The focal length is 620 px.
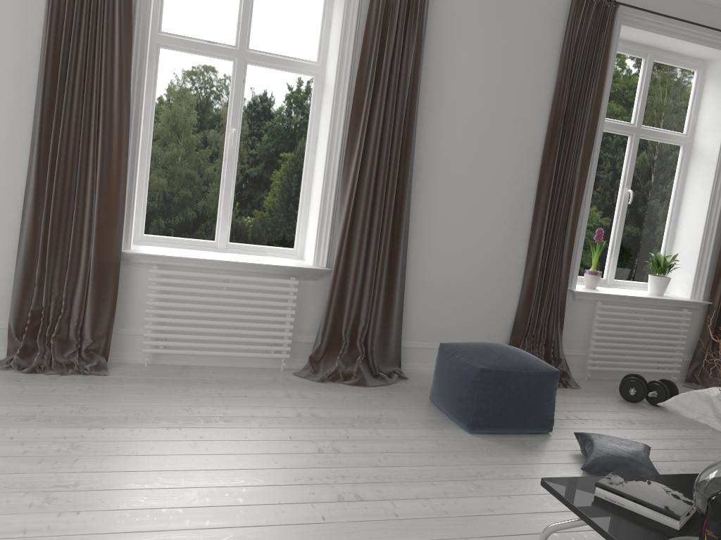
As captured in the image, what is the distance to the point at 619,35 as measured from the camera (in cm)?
447

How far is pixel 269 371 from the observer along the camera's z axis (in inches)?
155

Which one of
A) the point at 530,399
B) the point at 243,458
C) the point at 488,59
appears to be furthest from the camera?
the point at 488,59

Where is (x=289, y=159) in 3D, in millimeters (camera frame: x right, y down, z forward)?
(-478, -745, 4220)

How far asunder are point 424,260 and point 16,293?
248 cm

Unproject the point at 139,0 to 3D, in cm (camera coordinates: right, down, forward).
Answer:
(-123, -150, 348)

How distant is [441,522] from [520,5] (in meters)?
3.36

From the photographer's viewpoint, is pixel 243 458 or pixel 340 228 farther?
pixel 340 228

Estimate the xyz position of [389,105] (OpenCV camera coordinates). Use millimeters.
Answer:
(182, -1028, 3889)

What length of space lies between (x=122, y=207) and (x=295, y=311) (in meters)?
1.22

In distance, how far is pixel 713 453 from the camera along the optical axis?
348 cm

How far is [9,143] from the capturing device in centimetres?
339

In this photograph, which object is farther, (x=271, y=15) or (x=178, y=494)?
(x=271, y=15)

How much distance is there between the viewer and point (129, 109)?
3.45 meters

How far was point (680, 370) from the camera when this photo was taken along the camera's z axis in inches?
201

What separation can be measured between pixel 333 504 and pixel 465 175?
255 cm

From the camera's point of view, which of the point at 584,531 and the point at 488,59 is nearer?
the point at 584,531

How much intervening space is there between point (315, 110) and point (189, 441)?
7.76ft

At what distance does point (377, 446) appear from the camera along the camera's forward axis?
2.99m

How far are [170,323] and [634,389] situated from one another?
310 cm

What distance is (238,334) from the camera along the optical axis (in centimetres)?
393

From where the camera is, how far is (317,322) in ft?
13.4

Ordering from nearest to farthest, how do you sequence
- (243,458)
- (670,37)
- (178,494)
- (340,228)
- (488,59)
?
(178,494), (243,458), (340,228), (488,59), (670,37)
